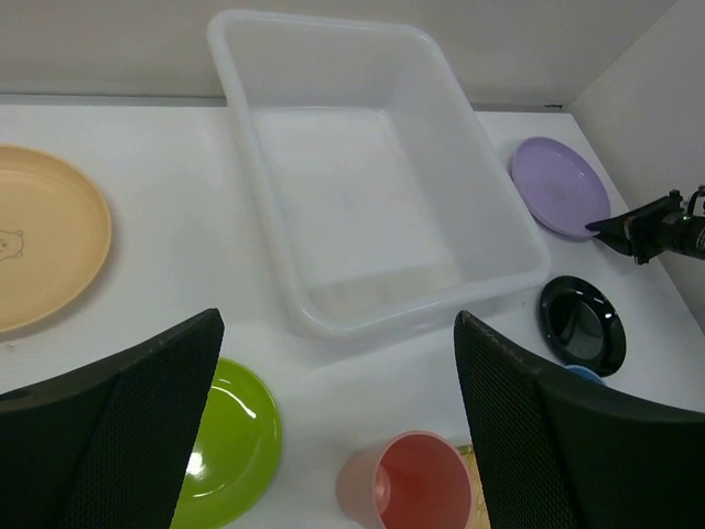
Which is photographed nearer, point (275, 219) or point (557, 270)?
point (275, 219)

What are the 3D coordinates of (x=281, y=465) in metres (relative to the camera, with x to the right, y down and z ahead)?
(-0.069, 0.190, 0.415)

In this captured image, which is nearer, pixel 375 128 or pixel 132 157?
pixel 132 157

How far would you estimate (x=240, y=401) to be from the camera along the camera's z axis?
0.419 metres

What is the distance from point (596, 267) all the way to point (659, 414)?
0.726m

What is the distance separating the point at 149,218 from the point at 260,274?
0.447 ft

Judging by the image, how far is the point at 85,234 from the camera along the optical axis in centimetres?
43.9

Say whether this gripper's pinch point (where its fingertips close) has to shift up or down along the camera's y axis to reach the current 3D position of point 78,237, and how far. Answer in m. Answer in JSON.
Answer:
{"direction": "up", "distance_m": 0.048}

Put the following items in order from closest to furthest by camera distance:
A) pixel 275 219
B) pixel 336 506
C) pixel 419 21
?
1. pixel 275 219
2. pixel 336 506
3. pixel 419 21

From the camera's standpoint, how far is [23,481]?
6.2cm

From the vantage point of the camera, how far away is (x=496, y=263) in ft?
1.756

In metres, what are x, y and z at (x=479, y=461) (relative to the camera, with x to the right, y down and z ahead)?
(0.035, 0.053, 0.119)

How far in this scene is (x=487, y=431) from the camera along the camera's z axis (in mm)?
112

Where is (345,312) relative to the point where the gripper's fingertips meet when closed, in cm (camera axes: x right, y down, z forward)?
(-0.2, 3.5, 35.8)

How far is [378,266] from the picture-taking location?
551 mm

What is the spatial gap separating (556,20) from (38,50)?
703 millimetres

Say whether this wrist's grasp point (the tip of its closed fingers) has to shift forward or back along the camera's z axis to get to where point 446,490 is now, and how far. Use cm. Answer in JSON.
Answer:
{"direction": "forward", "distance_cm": 20.7}

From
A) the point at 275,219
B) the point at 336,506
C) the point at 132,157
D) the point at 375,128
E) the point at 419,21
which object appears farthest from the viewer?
the point at 375,128

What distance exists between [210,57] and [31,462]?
0.573 metres

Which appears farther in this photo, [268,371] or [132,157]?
[132,157]

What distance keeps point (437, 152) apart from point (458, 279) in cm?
17.7

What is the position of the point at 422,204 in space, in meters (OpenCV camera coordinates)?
(0.100, -0.092, 0.622)

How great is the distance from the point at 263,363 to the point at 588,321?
0.474 m

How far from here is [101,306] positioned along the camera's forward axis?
42.0cm

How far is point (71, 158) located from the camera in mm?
474

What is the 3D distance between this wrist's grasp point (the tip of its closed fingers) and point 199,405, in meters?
0.051

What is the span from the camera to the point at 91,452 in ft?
0.254
